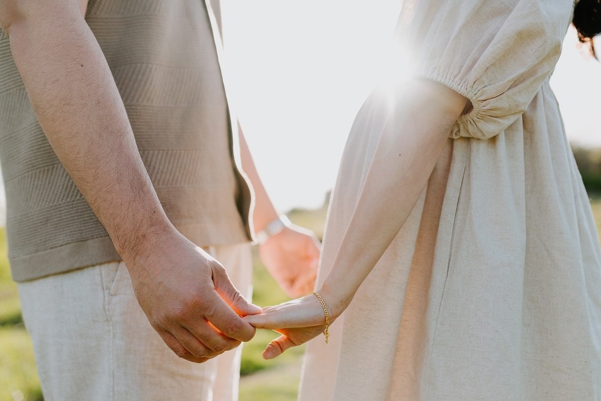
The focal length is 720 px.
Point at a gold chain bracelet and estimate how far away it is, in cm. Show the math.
Pixel: (326, 315)
Edge pixels: (315, 290), (327, 343)
Span in pixels = √((327 - 315)² + (343 - 290)²) = 54 px
Real span ≈ 5.5 cm
Distance = focal length · real span / span in pixels = 720 · 5.5 / 54 = 73.3 cm
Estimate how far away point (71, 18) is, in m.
0.683
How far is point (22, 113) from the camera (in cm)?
76.3
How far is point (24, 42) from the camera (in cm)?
68.1
